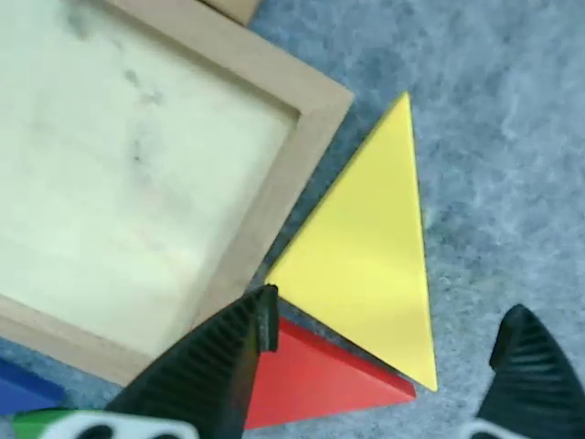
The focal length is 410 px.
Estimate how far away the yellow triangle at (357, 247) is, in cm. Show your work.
Physical size ≈ 4.1 cm
Endpoints: (282, 255), (422, 241)
Apparent size = sqrt((422 - 282)^2 + (255 - 241)^2) = 141 px
Distance from the camera = focal length * physical size / apparent size = 410 * 4.1 / 141 = 11.9 cm
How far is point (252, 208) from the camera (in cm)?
11.8
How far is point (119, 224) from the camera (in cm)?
12.7
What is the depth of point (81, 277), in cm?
13.5
